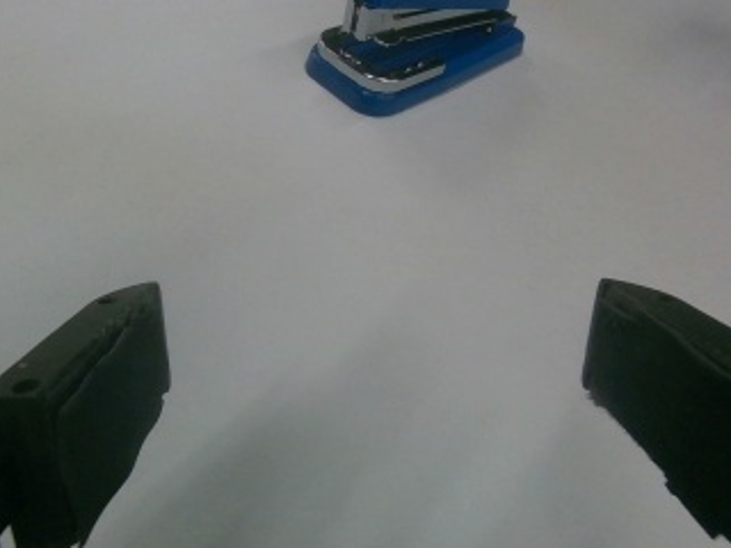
distant one of point [142, 28], point [288, 297]	Point [142, 28]
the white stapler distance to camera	Not in this picture
stapler position in the image	[416, 46]
